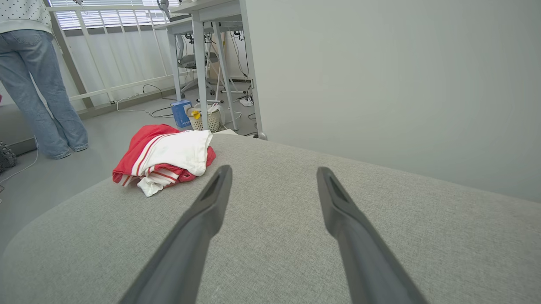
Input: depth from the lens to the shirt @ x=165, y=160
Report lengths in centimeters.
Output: 34.7 cm
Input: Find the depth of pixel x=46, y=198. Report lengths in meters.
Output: 1.073 m
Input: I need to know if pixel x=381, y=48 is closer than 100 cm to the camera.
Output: yes
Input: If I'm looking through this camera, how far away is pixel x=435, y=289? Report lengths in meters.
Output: 0.179 m
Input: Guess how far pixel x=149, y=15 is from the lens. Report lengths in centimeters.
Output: 243.2 cm
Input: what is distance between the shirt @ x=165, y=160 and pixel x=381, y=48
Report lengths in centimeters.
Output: 48.4 cm
